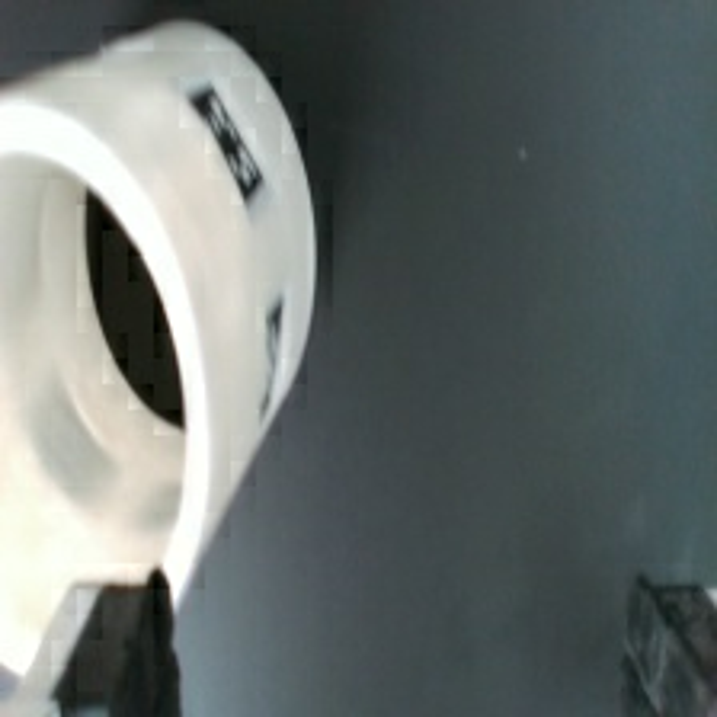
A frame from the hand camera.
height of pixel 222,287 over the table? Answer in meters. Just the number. 0.085
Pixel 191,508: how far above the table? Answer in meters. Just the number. 0.100
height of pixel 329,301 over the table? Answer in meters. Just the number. 0.000
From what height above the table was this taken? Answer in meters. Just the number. 0.191
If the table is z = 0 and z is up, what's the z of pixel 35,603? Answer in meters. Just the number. 0.079
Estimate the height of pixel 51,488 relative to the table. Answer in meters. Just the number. 0.062
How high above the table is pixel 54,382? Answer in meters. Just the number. 0.043
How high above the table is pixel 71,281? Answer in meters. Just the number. 0.021
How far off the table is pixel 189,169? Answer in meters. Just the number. 0.080
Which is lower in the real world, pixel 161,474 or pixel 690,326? pixel 690,326
